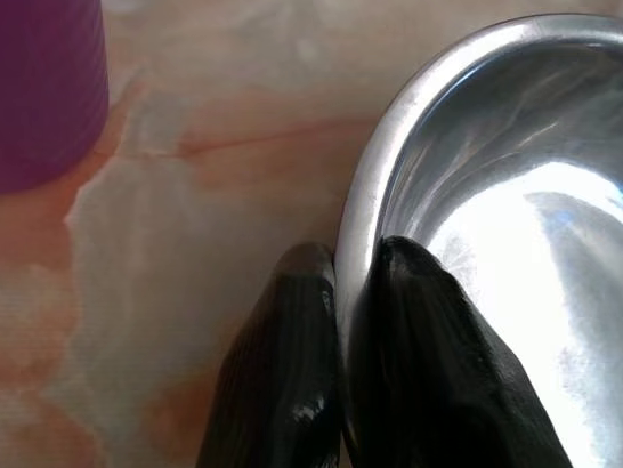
Question: What distance is the spot at x=573, y=370 from the camera at? (Unit: centimeters)
Answer: 12.6 centimeters.

Question: How much farther from the viewer is the spot at x=605, y=234 than the spot at x=16, y=104? (Unit: centimeters)
Answer: 5.3 centimeters.

Question: Depth of the spot at x=176, y=123 from the viewer? (Unit: centimeters)
Answer: 14.0 centimeters.

Question: what is distance of the spot at x=21, y=351 to the camera
(Unit: centimeters)
Answer: 10.8 centimeters.

Question: How far from the camera would you say the spot at x=491, y=103 is? (Unit: centimeters)
Answer: 11.5 centimeters.

Question: what depth is the spot at x=260, y=307 at
(Unit: centimeters)
Answer: 7.1 centimeters.

